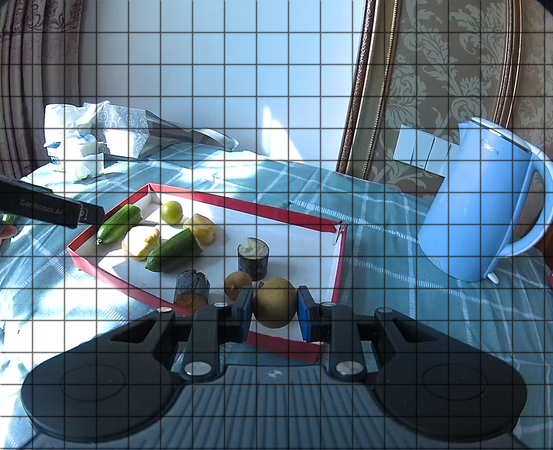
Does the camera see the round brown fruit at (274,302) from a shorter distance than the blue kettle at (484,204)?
Yes.
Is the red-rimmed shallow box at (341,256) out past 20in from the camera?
No.
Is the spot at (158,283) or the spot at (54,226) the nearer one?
The spot at (158,283).
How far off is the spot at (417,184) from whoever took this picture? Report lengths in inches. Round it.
23in.
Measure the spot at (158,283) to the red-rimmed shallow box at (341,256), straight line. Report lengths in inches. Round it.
8in.
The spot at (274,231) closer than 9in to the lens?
No.
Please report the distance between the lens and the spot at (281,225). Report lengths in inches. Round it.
14in.
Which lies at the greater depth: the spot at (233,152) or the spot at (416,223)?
The spot at (233,152).
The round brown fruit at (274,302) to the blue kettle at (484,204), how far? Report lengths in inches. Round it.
13in.
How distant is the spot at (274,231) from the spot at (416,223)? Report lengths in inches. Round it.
11in.
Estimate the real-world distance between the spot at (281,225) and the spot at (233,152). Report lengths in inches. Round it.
13in.
